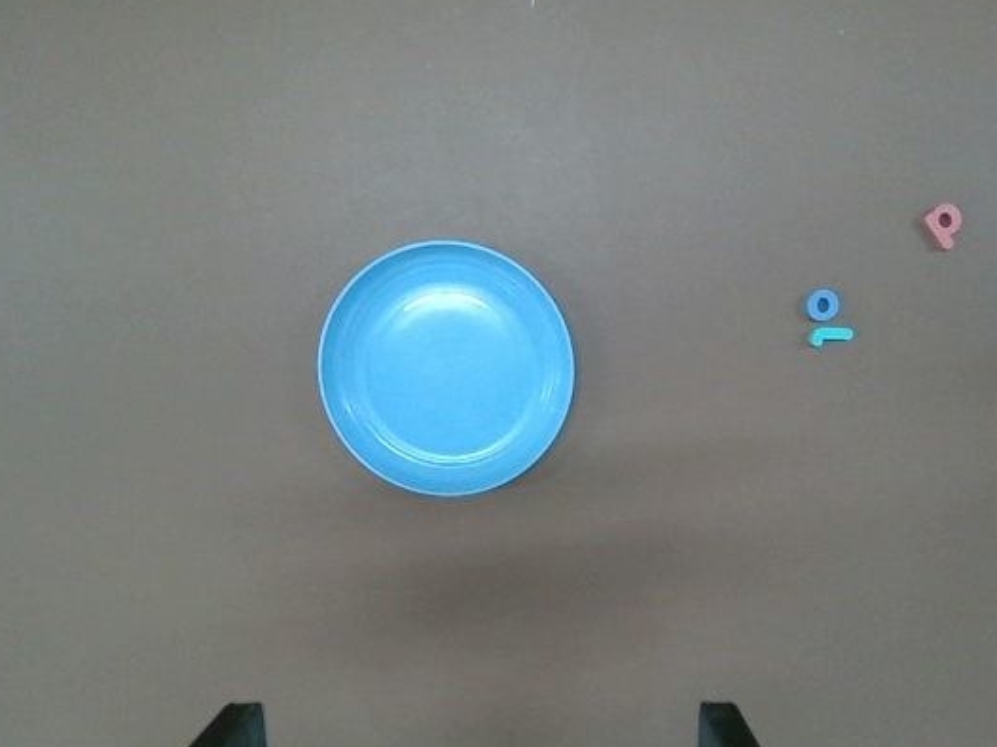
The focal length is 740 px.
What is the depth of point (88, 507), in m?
0.607
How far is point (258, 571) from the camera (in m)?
0.620
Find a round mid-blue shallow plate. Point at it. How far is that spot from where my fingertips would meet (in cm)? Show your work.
Where the fingertips would meet: pixel (484, 718), depth ~ 16.4 cm
Round mid-blue shallow plate: pixel (448, 368), depth ~ 58.4 cm
Forward = object depth - fingertip depth = 58.4 - 16.4 = 42.0 cm
Right of the fingertips ~ -5.5 cm
Down from the fingertips ~ -11.9 cm
Straight-line distance = sqrt(forward**2 + right**2 + down**2) = sqrt(42.0**2 + (-5.5)**2 + (-11.9)**2) = 44.0 cm
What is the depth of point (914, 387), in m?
0.600
